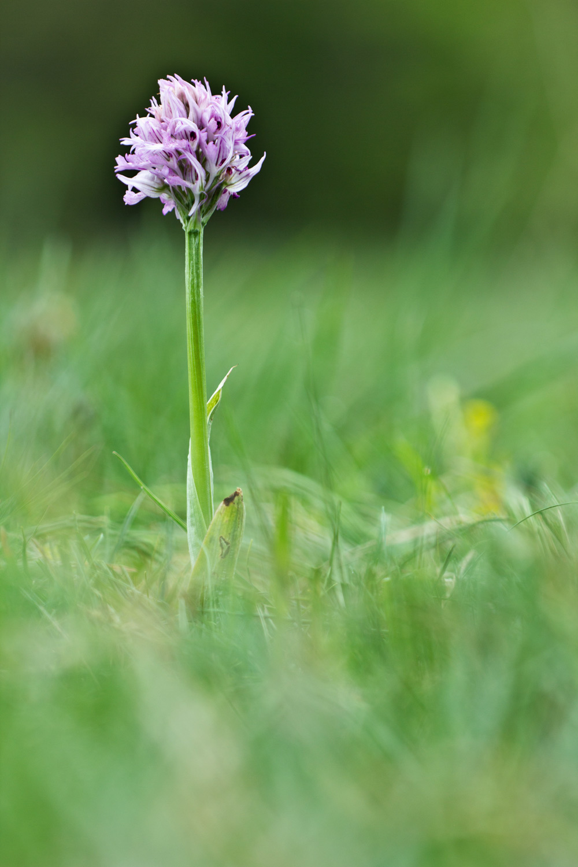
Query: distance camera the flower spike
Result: 309 mm
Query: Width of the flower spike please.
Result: 39 mm
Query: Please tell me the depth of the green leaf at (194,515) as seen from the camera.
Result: 321 mm
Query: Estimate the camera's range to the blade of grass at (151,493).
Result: 315 mm
